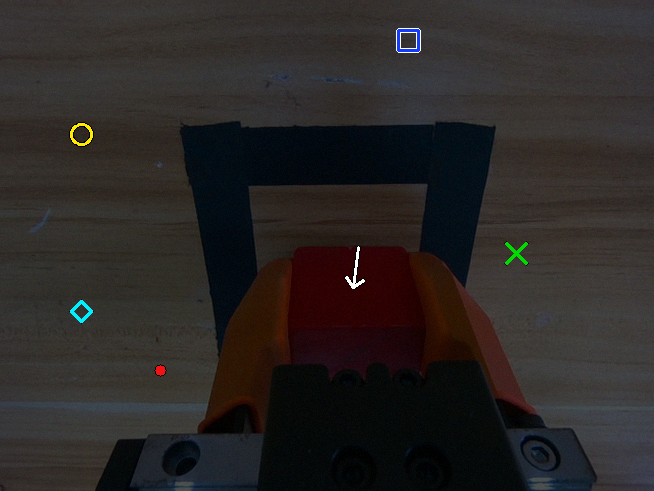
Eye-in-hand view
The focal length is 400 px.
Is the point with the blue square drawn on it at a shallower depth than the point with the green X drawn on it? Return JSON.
{"value": true}
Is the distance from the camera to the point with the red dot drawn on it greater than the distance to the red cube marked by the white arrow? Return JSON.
{"value": true}
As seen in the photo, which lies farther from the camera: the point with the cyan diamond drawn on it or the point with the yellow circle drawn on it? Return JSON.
{"value": "point with the cyan diamond drawn on it"}
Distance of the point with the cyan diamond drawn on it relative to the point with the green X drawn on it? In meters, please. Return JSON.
{"value_m": 0.18}
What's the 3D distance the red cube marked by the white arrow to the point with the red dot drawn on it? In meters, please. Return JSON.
{"value_m": 0.11}
